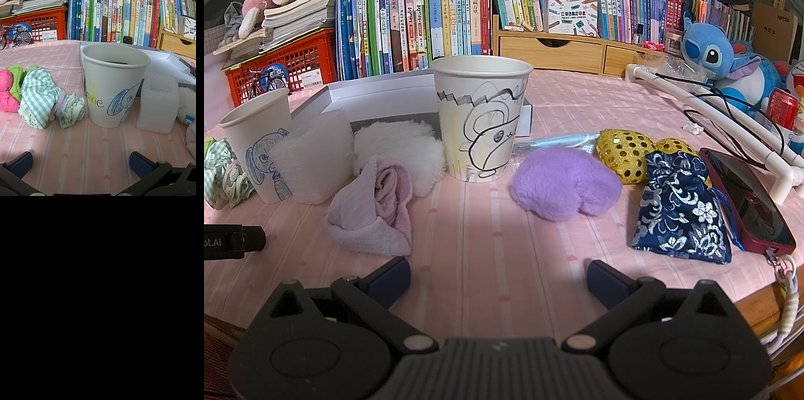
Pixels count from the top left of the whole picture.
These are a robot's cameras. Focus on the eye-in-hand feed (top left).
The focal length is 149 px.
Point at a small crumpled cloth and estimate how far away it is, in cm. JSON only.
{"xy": [71, 109], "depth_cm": 17.8}
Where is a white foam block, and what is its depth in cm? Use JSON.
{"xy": [159, 103], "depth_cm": 14.7}
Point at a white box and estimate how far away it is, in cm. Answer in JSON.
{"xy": [166, 64], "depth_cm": 36.3}
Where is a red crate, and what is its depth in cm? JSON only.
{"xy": [38, 21], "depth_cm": 45.2}
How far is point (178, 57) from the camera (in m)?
0.351
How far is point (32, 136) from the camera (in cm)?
17.0
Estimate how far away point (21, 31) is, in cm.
45.9
